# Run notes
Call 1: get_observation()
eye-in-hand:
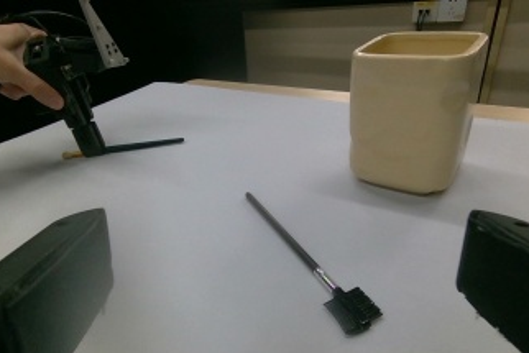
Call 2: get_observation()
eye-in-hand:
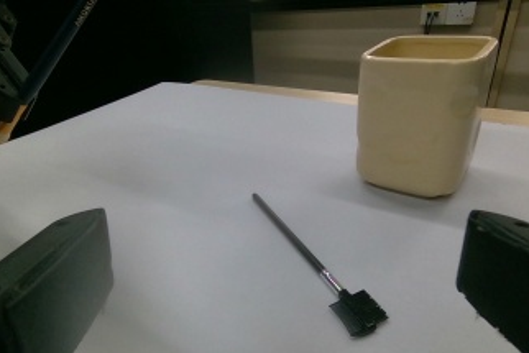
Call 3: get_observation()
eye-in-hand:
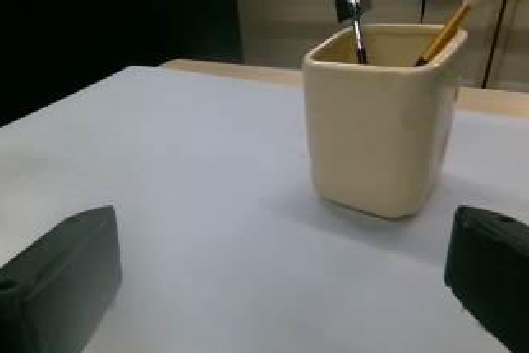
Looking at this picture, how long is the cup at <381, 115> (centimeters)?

~12.9 cm.

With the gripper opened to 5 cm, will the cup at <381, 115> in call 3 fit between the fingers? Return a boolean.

False

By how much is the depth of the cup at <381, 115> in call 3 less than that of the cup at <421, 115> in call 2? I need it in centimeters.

4.9 cm.

